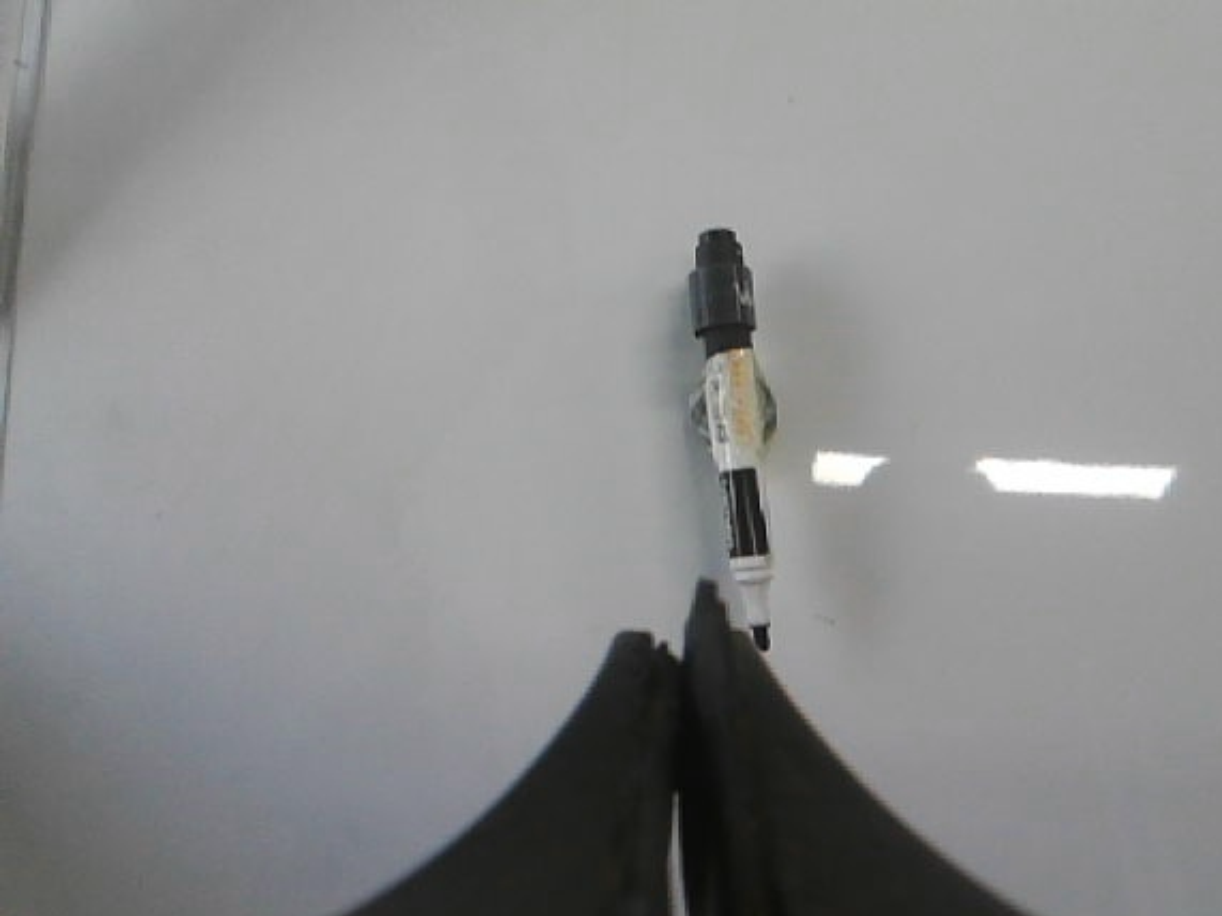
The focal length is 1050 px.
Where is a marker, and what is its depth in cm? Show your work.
Location: (720, 279)
Endpoints: (710, 442), (765, 436)
Apparent span = sqrt((765 - 710)^2 + (442 - 436)^2) = 55 px
Real span: about 1.8 cm
Depth = focal length * real span / apparent span = 1050 * 1.8 / 55 = 34.4 cm
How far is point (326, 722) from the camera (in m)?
0.365
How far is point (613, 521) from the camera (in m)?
0.367
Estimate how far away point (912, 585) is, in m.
0.361
